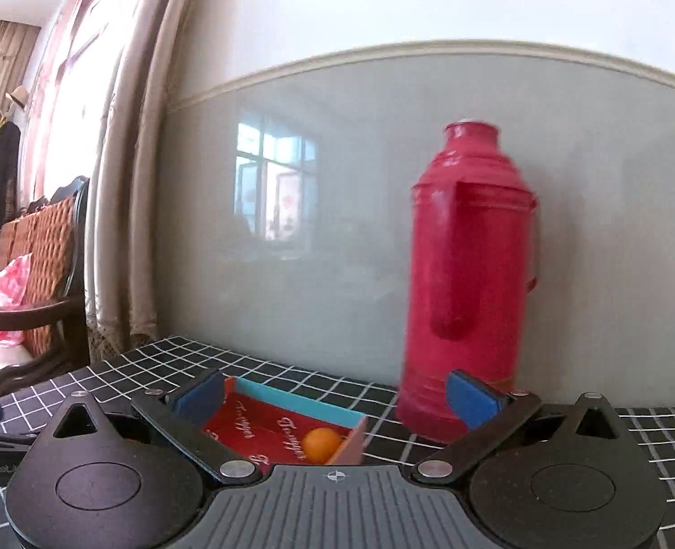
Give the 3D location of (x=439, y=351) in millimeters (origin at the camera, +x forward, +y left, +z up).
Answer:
(331, -105, -79)

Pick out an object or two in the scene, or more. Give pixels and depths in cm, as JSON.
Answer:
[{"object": "orange", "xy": [321, 445], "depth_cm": 28.2}, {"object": "red box", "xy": [292, 405], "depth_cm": 32.8}]

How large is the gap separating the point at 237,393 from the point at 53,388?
12.12 inches

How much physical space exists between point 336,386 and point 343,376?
0.07 metres

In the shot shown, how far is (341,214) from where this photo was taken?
0.53m

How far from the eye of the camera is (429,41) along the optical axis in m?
0.44

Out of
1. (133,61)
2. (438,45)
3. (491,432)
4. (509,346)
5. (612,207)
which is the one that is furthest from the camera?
(133,61)

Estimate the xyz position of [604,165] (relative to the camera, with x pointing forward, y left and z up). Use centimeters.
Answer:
(35.3, -38.4, 16.1)

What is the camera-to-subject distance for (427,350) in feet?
1.13

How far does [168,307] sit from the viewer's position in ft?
2.34

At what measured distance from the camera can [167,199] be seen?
27.56 inches

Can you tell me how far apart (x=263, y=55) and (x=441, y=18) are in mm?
363

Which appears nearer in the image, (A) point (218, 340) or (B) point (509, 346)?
(B) point (509, 346)

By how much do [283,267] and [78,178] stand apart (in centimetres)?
80.5

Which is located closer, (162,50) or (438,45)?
(438,45)

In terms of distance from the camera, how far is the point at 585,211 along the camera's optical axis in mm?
373

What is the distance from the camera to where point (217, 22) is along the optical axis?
64.0cm

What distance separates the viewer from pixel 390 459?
0.30 m
